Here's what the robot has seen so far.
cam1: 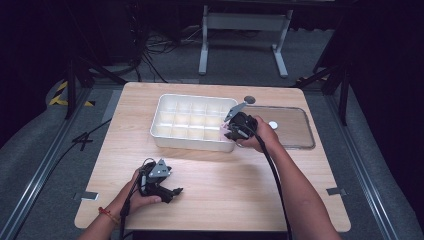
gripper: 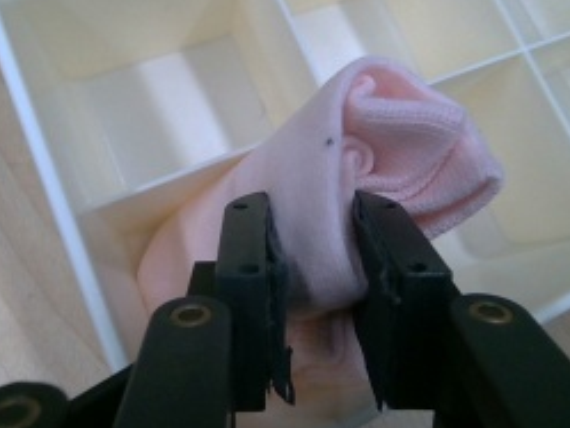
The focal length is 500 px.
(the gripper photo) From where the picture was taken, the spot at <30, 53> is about 11.3 cm away.
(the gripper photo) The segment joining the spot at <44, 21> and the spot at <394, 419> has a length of 15.8 cm.
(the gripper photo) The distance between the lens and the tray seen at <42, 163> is 8.4 cm.
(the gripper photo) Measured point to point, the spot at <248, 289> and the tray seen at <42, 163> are 4.3 cm apart.
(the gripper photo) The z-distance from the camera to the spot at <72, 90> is 16.3 cm.
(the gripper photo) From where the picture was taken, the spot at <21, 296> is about 15.0 cm away.
